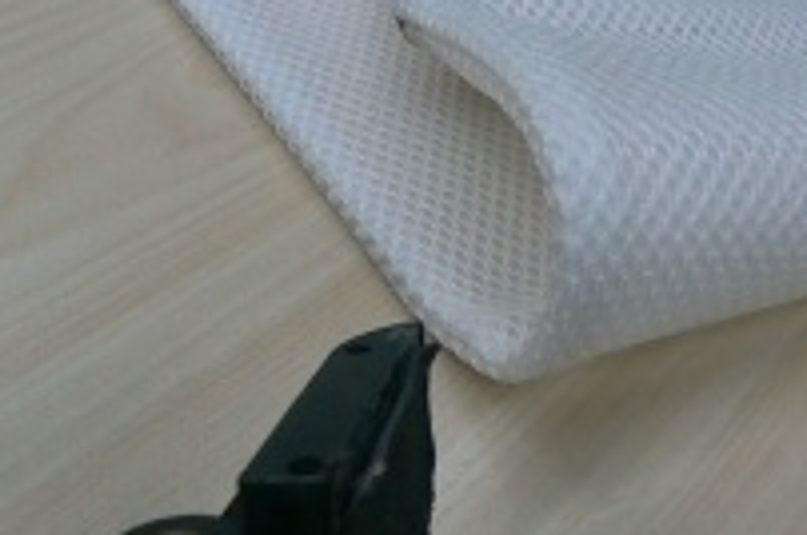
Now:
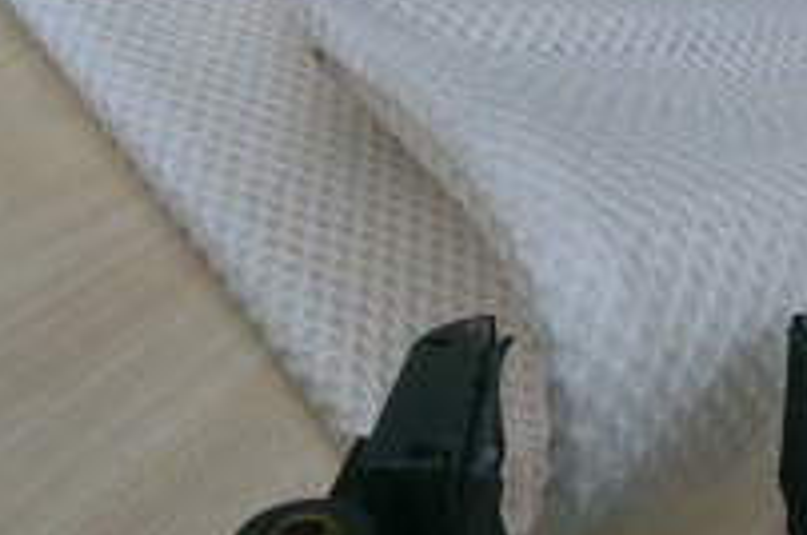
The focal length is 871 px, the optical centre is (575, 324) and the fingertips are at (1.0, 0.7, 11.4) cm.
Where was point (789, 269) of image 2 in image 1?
[745, 185]
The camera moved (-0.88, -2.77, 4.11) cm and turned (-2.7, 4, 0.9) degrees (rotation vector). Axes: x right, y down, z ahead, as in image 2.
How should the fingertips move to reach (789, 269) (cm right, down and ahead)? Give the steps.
Match in image 1: (745, 185)
Lens distortion: small
With the camera's turn undone = (745, 185) rotated by (2.7, -4, -0.9) degrees = (681, 142)
Disparity in y = 142 - 269 = -127 px
Pixels from centre = 142 - 324 = -182 px
Depth = (focal length * move down - pixels from centre * move ahead) / disparity = (871 * (-2.77) - (-182) * 4.11) / (-127) = (-2412.67 - (-748.02)) / (-127) = -1664.65 / (-127) = 13.1 cm
Right of the camera = (x - centre x) * depth / focal length = (789 - 575) * 13.1 / 871 = 3.2 cm
Down from the camera = (y - centre y) * depth / focal length = (269 - 324) * 13.1 / 871 = -0.8 cm
From the fingertips = (right, down, depth) - fingertips = (3.2, -0.8, 13.1) - (1.0, 0.7, 11.4) = (2.2, -1.5, 1.7) cm
Between the fingers? no
